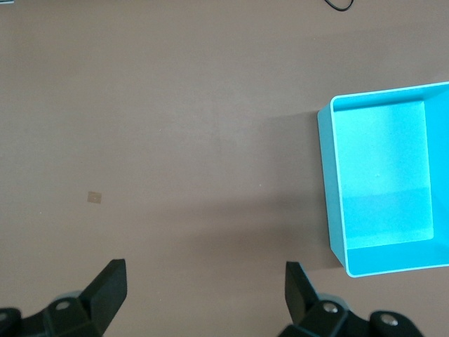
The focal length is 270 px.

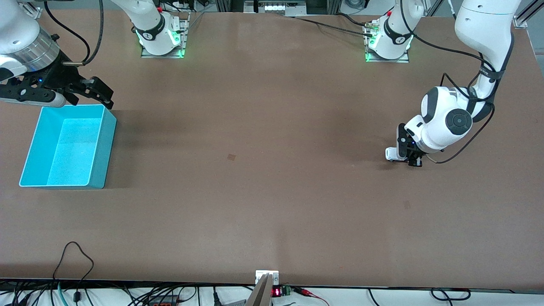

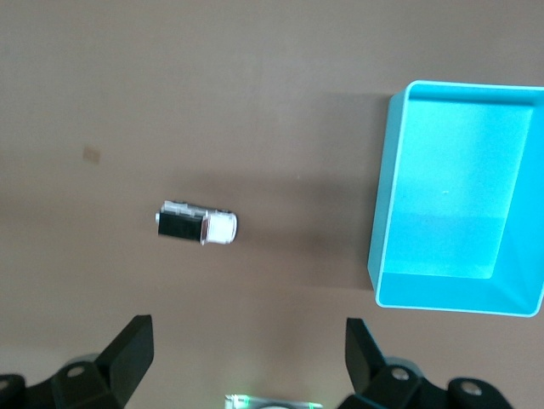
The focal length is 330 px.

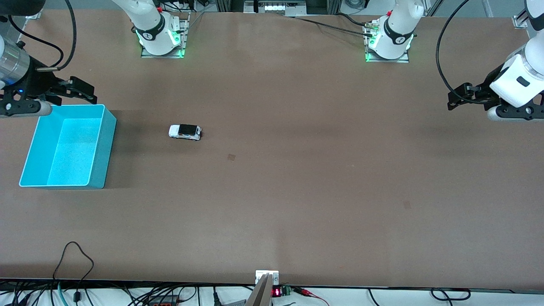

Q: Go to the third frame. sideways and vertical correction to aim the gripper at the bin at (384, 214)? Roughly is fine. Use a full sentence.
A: Before approaching the bin at (384, 214), the arm must first move 18 centimeters right and 1 centimeter up.
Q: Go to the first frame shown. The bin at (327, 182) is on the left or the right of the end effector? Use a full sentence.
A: To line up with the bin at (327, 182), the gripper must shift right.
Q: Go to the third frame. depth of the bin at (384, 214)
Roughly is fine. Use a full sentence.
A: The camera sees the bin at (384, 214) at a depth of 49 centimeters.
